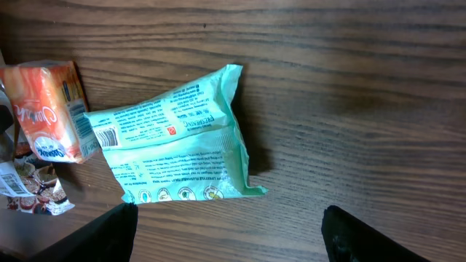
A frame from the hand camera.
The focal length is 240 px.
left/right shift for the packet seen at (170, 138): 3.7 cm left
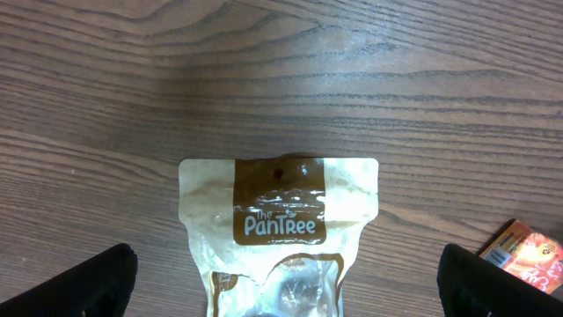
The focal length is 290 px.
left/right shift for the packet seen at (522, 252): 19.8 cm right
